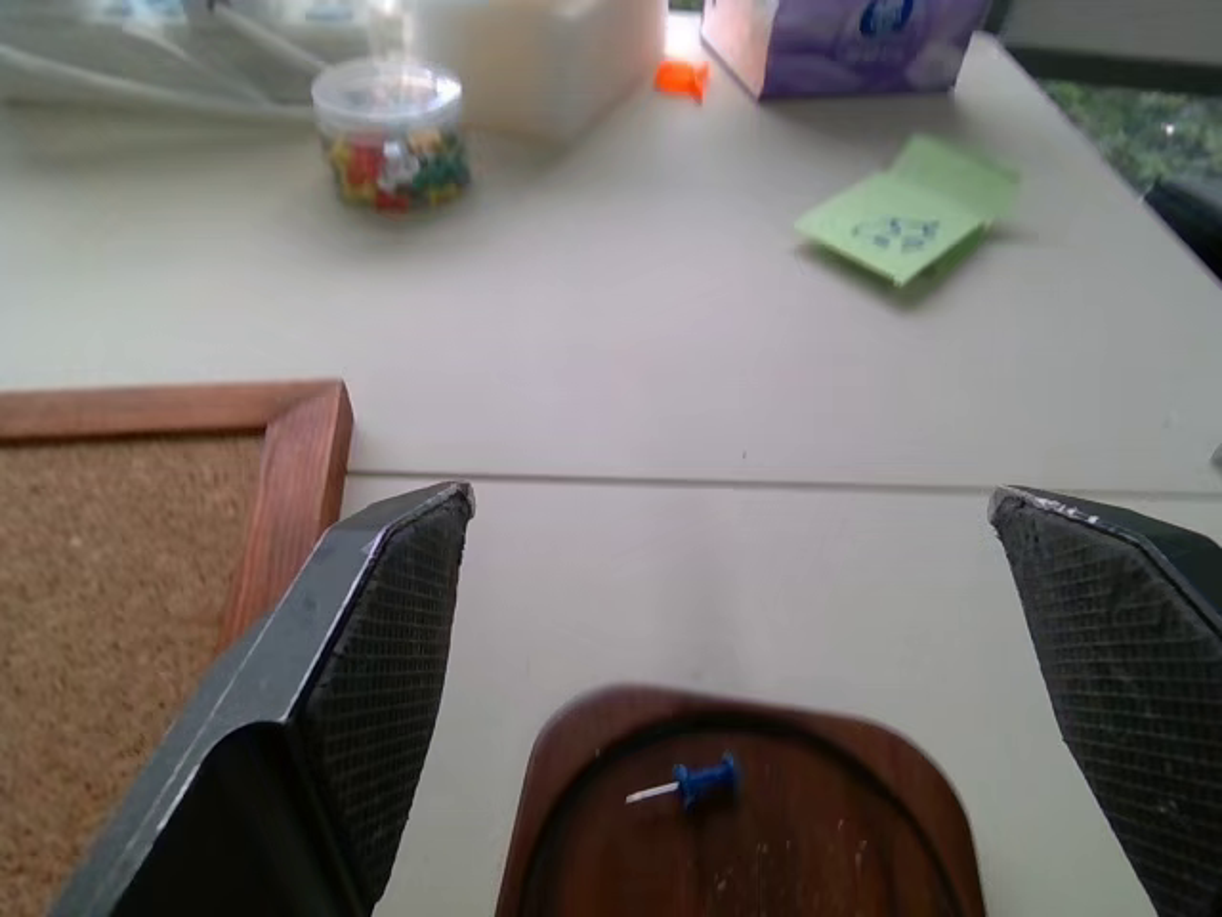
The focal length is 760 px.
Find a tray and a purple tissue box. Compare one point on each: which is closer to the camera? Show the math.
Tray: pixel (745, 812), depth ≈ 15.0 cm
Purple tissue box: pixel (841, 39), depth ≈ 40.0 cm
Depths: 15.0 < 40.0
Closer to the camera: tray
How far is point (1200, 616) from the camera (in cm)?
6.5
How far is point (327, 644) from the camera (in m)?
0.063
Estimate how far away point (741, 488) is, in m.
0.215
